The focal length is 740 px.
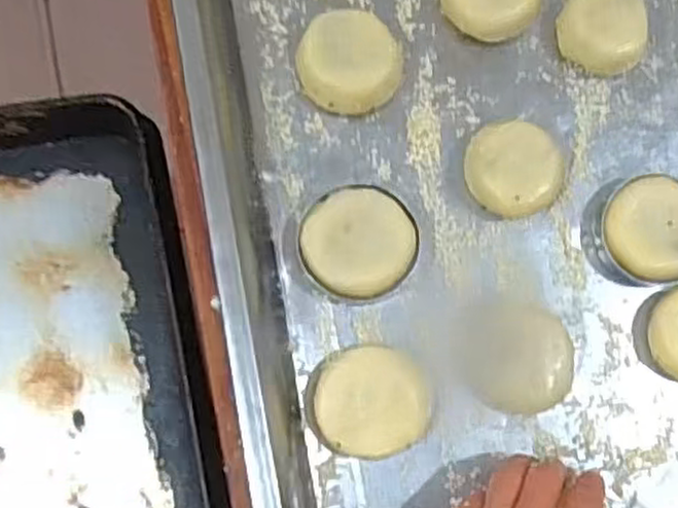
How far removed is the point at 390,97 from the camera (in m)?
0.431

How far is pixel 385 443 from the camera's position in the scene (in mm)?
401

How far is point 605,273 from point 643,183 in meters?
0.056

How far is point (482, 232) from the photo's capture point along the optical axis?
0.413 meters

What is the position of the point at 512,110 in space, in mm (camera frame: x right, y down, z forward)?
(103, -85, 428)

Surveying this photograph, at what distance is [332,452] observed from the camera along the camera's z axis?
399 mm

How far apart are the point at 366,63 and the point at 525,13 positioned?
97mm

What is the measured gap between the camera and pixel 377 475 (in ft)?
1.305

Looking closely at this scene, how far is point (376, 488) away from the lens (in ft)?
1.300

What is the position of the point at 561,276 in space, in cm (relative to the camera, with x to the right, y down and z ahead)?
(12.7, 1.2, 40.5)

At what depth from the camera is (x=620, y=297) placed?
1.310ft

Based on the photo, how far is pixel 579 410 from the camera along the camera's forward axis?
0.397 meters

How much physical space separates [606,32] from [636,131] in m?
0.061

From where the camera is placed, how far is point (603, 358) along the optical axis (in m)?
0.399

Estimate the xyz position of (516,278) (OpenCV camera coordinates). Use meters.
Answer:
(0.102, 0.014, 0.409)

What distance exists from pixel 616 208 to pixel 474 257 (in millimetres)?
87

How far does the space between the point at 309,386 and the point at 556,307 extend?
0.471 feet

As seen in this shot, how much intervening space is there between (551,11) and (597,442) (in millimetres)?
259
